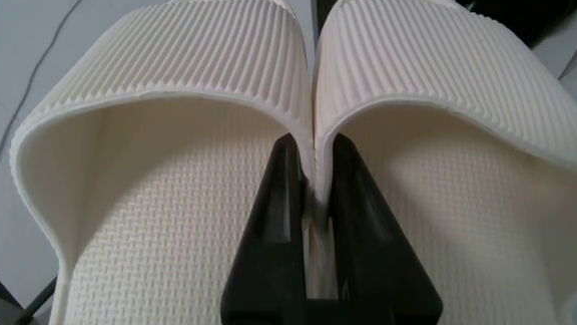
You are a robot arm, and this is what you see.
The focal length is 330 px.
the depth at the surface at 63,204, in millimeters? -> approx. 167 mm
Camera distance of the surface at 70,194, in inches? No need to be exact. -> approx. 7 in
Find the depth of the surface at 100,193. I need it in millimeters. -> approx. 161 mm
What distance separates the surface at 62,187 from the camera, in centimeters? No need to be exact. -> approx. 16 cm
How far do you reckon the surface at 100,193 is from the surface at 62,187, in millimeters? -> approx. 21 mm
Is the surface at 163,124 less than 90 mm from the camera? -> no
